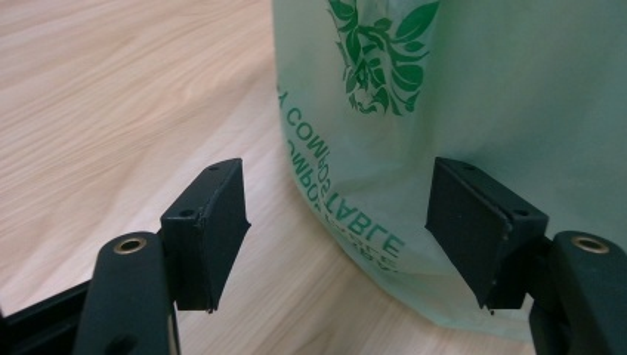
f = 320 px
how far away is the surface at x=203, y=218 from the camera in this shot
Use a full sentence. Seen from the camera, the surface at x=203, y=218 lies at a depth of 7.3 cm.
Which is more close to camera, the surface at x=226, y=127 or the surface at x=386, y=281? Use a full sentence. Out of the surface at x=226, y=127 and the surface at x=386, y=281, closest to the camera is the surface at x=386, y=281.
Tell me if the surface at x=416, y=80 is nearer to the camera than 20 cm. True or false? True.
